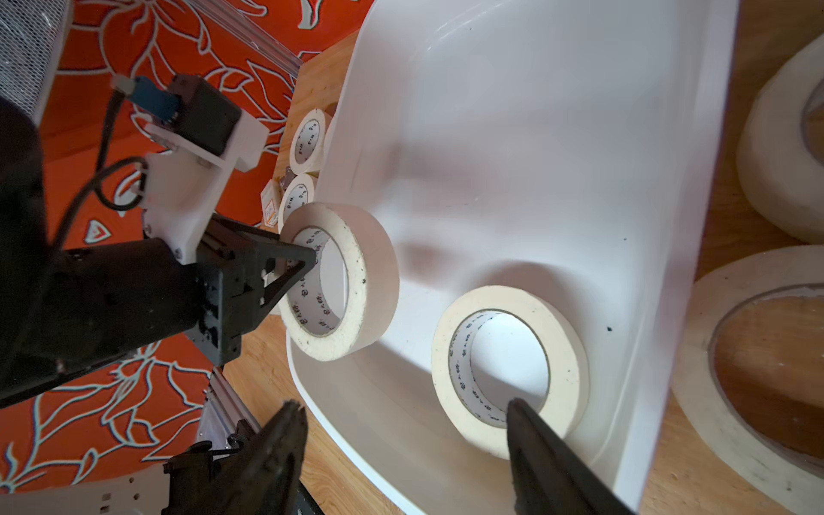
- Relative to the white screwed bracket at (187, 179), is the gripper on the left side?
- No.
- In the picture, would the art tape roll at (479, 419) be moved right or left to get to the white screwed bracket at (187, 179)?
- Left.
- In the photo, compared with the white screwed bracket at (187, 179), is the art tape roll at (479, 419) down or up?
- Down.
